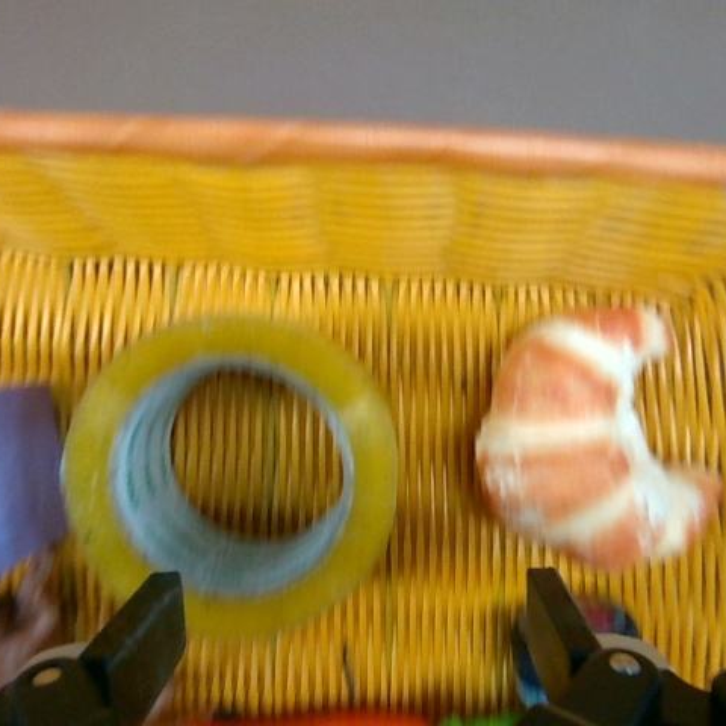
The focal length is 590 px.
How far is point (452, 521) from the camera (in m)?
0.243
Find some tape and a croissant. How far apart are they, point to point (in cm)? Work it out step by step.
Tape: at (248, 589), depth ≈ 20.6 cm
Croissant: at (570, 475), depth ≈ 20.1 cm
Offset across the image ≈ 11.9 cm
Depth offset = 20.6 − 20.1 = 0.5 cm
Straight-line distance = √(offset across the image² + depth offset²) = √(11.9² + 0.5²) = 11.9 cm
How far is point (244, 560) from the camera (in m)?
0.224
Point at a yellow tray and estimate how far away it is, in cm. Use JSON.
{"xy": [67, 235], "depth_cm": 21.7}
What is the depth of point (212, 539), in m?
0.231
